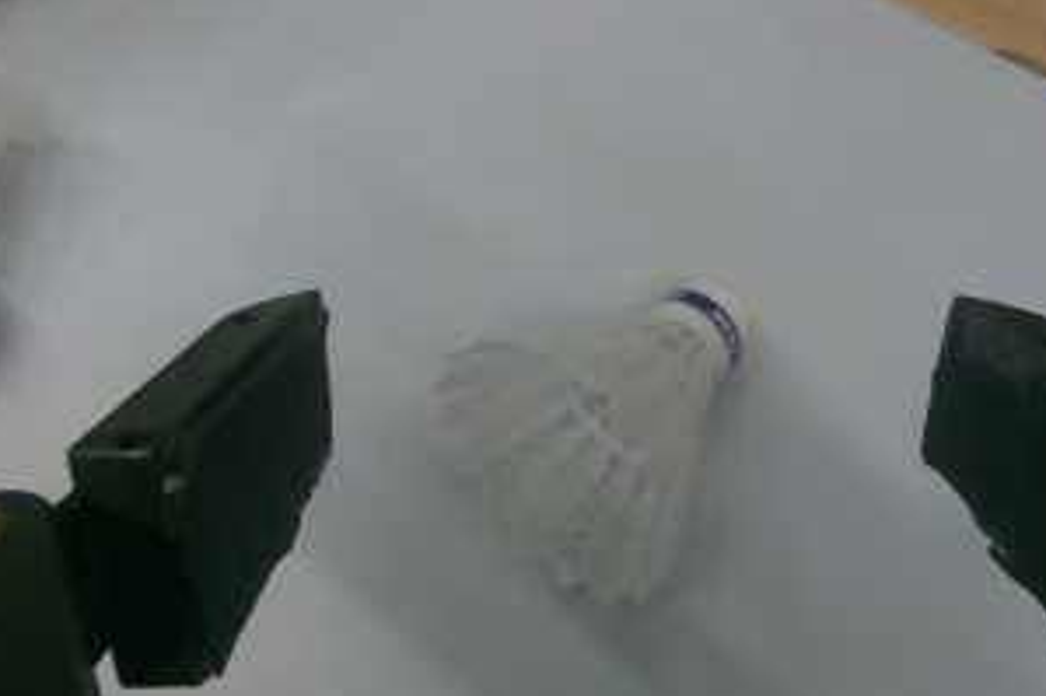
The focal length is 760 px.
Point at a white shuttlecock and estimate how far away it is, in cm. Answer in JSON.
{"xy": [575, 407], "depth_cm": 19.8}
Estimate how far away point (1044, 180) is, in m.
0.26
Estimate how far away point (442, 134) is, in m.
0.24
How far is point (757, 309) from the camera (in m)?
0.22
